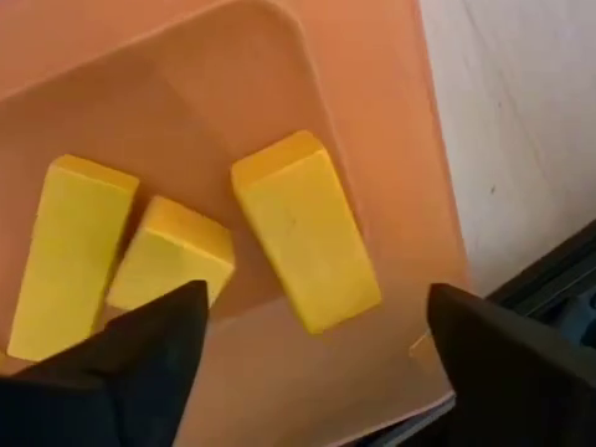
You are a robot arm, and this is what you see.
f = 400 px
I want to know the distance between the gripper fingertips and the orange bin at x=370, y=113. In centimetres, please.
7.7 centimetres

